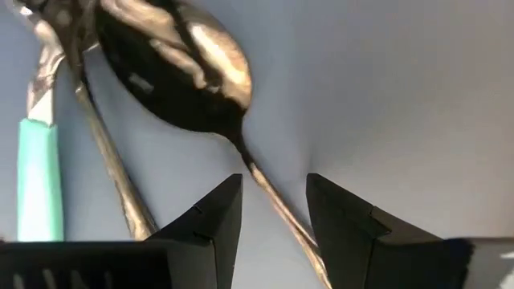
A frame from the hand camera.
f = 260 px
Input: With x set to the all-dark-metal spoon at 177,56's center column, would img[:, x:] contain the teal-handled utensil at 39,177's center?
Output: No.
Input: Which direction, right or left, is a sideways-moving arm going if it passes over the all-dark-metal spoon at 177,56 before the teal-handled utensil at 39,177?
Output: Left.
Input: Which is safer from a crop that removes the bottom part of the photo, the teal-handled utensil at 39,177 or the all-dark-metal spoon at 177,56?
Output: The all-dark-metal spoon.
